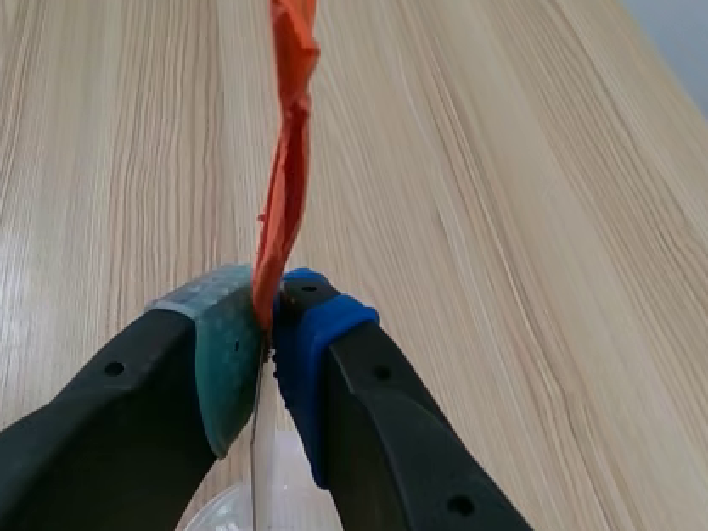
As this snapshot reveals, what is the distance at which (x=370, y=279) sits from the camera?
428mm

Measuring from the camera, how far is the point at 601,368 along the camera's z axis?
0.404 m

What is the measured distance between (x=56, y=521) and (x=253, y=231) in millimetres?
381

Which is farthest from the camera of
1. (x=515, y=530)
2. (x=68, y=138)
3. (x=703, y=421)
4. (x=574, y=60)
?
(x=574, y=60)

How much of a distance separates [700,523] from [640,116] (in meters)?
0.339

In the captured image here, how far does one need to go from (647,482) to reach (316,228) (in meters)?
0.250

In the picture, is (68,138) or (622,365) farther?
(68,138)

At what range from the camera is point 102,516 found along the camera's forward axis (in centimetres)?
7.6

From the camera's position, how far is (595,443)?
1.225 feet

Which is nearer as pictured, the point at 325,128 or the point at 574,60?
the point at 325,128

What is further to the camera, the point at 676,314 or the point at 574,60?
the point at 574,60

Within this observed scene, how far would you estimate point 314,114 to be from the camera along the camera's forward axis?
521 mm

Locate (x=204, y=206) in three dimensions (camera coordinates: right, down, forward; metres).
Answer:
(-0.102, -0.040, 0.451)

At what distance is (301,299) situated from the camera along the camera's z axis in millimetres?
109

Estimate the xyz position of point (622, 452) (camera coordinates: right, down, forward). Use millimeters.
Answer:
(149, 104, 372)

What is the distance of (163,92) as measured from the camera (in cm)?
51.7

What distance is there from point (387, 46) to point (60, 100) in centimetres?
27.5

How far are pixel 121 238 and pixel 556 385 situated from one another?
28.6cm

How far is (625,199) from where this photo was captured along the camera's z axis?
0.497 m

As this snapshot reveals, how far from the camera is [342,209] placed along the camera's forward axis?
1.519ft

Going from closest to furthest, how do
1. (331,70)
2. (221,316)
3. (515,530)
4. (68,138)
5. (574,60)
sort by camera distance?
(515,530)
(221,316)
(68,138)
(331,70)
(574,60)

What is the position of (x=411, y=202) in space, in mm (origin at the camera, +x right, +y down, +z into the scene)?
(40, -44, 473)

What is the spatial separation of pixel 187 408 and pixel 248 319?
0.022 metres
